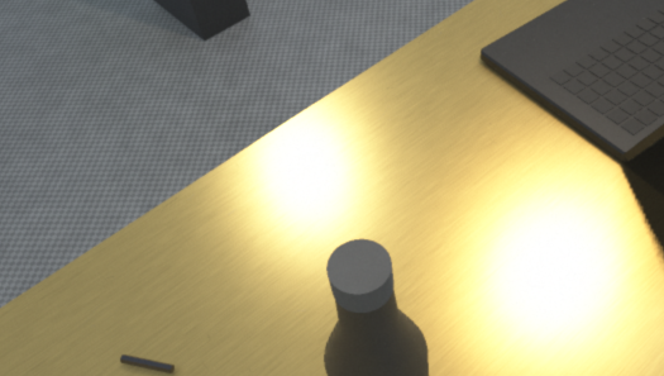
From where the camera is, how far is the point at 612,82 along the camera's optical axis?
2.132 feet

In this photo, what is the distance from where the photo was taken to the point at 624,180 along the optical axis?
0.584 m

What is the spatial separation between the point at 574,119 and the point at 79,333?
50.4cm

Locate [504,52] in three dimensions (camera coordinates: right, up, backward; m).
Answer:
(0.190, 0.149, -0.703)

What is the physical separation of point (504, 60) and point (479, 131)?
0.100 m

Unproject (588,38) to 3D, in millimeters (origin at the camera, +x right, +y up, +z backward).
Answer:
(285, 165, -700)

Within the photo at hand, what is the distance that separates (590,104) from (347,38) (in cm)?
137.6

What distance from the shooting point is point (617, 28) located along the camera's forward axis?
27.74 inches

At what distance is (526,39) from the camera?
71.2 cm

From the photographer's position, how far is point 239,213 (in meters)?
0.622

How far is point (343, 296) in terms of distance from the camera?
28.5 centimetres

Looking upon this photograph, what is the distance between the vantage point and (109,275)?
59.5cm

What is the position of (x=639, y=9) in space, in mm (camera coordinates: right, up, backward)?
(352, 204, -721)

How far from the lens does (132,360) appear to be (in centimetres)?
52.7

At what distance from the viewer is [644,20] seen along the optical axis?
70.6 centimetres
